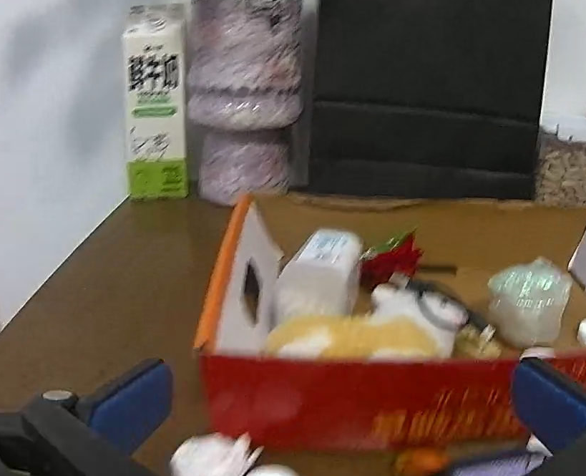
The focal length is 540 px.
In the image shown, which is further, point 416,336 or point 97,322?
point 97,322

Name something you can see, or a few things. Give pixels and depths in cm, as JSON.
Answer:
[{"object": "black paper bag", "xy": [429, 68], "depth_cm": 54.2}, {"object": "white plastic bottle", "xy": [318, 270], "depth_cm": 34.4}, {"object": "red-and-orange cardboard box", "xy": [463, 398], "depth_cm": 25.7}, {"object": "crumpled white wrapper", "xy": [207, 463], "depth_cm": 25.3}, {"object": "brown wooden table", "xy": [82, 283], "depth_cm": 45.6}, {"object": "yellow-and-white plush toy", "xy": [362, 336], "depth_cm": 29.1}]

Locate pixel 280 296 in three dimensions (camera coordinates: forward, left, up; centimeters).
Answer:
(34.6, 0.8, -3.8)

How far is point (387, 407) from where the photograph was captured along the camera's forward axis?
0.854 feet

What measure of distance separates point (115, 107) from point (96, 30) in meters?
0.113

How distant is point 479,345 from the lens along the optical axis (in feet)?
1.152

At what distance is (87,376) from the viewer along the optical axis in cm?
33.8

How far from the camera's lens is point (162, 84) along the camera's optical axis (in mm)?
592

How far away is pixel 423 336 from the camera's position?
11.68 inches

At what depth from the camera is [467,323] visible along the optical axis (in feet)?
1.108

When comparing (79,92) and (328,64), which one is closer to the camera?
(328,64)

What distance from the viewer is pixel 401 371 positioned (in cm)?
24.9

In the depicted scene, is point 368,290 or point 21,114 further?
point 21,114

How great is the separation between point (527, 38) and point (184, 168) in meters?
0.423

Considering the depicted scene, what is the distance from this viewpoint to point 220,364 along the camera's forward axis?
0.826ft

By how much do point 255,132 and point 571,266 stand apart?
365 mm

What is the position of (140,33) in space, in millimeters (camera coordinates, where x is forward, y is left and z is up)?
(569, 179, 233)

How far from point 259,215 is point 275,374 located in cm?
22.8
